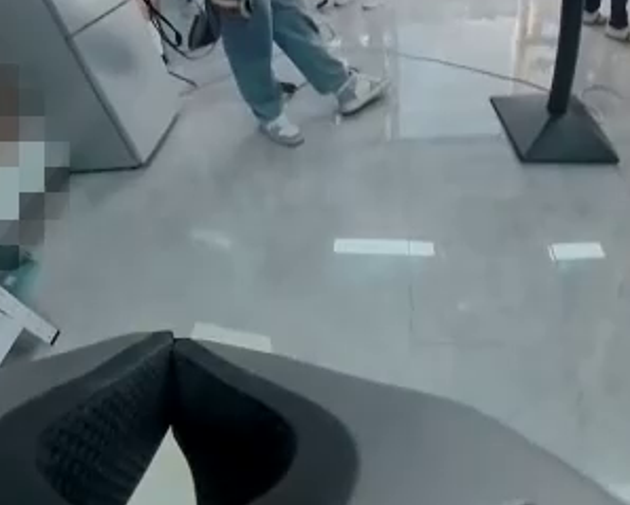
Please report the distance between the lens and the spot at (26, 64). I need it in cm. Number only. 74.7
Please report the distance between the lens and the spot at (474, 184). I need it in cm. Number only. 100.3
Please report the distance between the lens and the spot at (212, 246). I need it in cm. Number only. 97.3
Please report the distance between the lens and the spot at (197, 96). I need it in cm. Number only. 161.1
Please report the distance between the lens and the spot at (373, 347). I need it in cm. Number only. 77.2
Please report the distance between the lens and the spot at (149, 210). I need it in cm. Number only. 109.2
